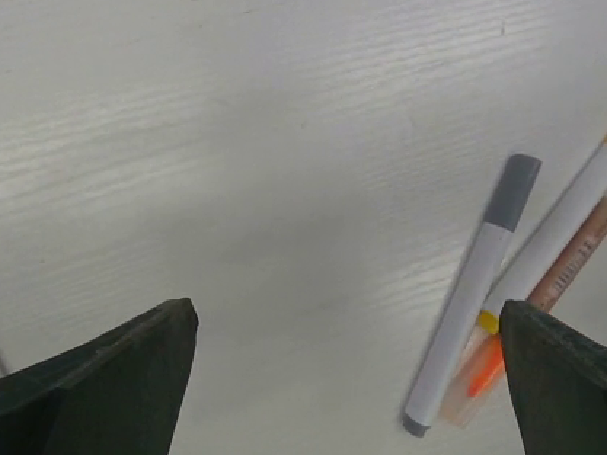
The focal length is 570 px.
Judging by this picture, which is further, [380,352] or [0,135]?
[380,352]

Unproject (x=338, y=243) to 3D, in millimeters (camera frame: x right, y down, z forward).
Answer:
(14, 6, 220)

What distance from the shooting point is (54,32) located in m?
0.203

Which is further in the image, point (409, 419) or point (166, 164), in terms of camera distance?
point (409, 419)

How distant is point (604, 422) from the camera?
80mm

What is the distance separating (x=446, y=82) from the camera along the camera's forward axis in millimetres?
216

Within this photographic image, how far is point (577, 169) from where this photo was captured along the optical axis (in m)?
0.225

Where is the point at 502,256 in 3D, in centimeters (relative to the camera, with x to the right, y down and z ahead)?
(8.2, 1.2, 22.5)

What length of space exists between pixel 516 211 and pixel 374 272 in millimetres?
61

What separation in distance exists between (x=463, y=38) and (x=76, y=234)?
16.0 cm

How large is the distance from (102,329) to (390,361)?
111 millimetres

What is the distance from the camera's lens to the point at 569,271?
0.224 metres

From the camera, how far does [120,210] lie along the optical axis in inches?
8.34

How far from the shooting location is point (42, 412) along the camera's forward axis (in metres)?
0.085

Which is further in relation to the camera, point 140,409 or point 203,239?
point 203,239

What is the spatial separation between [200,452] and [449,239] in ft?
0.426

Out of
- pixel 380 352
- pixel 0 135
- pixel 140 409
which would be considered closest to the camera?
pixel 140 409

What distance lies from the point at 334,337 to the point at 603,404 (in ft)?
0.489

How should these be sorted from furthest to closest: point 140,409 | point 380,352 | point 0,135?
point 380,352, point 0,135, point 140,409

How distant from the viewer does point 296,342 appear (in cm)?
22.4

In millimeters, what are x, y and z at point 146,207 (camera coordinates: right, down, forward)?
(-56, -7, 212)

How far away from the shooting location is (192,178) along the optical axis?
21.3cm
